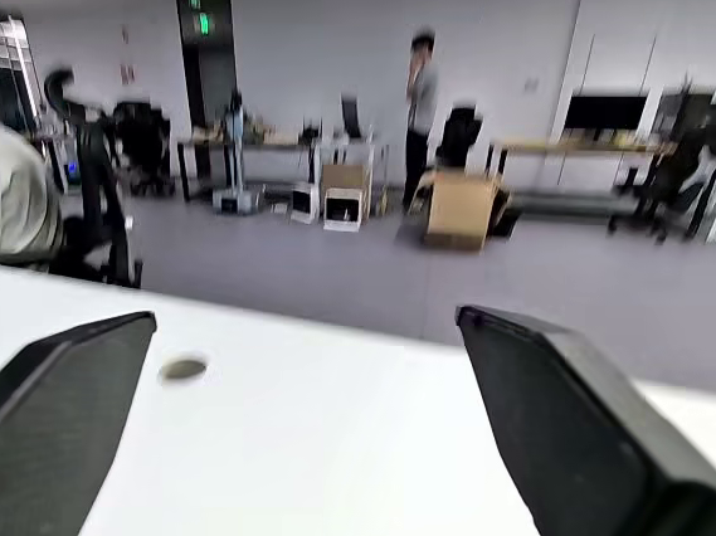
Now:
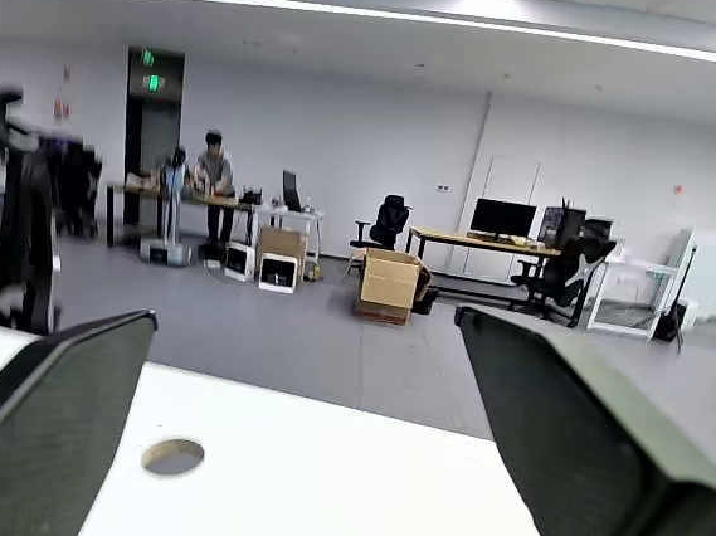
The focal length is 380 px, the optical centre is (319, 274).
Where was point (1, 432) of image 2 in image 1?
on the gripper
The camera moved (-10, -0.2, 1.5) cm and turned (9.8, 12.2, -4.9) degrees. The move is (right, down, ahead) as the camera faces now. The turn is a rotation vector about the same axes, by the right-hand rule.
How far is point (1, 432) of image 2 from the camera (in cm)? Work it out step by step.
In image 1: it moves with the camera, so can't triangulate
Depth by eye ≈ 5.0 cm
